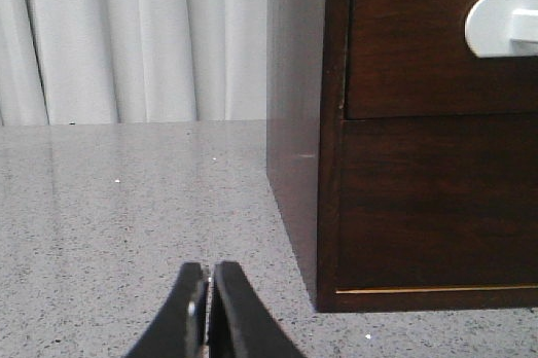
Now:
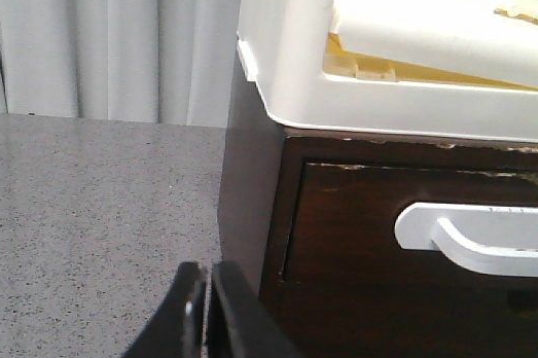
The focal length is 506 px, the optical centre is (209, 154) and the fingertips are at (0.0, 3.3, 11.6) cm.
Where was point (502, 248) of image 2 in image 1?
out of view
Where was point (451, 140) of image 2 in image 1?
out of view
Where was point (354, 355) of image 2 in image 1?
[440, 216]
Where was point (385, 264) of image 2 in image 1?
[462, 85]
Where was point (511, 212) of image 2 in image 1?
out of view
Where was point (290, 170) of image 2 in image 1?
out of view
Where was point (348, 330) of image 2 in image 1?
[429, 181]
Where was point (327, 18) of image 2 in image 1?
out of view
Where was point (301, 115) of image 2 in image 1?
out of view
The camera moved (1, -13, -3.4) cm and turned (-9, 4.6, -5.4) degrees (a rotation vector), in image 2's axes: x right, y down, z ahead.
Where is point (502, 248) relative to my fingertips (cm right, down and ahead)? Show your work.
In image 1: out of view, so can't triangulate
Depth by eye ≈ 26.2 cm
Right of the camera ≈ 15.0 cm
Down from the camera ≈ 4.8 cm
From the fingertips = (right, down, depth) − fingertips = (15.0, 4.8, 26.2) − (0.0, 3.3, 11.6) = (15.0, 1.5, 14.6) cm
If I closed now, would that point be between the fingertips? no
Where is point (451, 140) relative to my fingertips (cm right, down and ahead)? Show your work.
In image 1: out of view, so can't triangulate
Depth by eye ≈ 27.0 cm
Right of the camera = (x − centre x) × depth / focal length = (451 − 209) × 27.0 / 506 = 12.9 cm
Down from the camera = (y − centre y) × depth / focal length = (140 − 154) × 27.0 / 506 = -0.7 cm
From the fingertips = (right, down, depth) − fingertips = (12.9, -0.7, 27.0) − (0.0, 3.3, 11.6) = (12.9, -4.0, 15.4) cm
If I closed now, would that point be between the fingertips? no
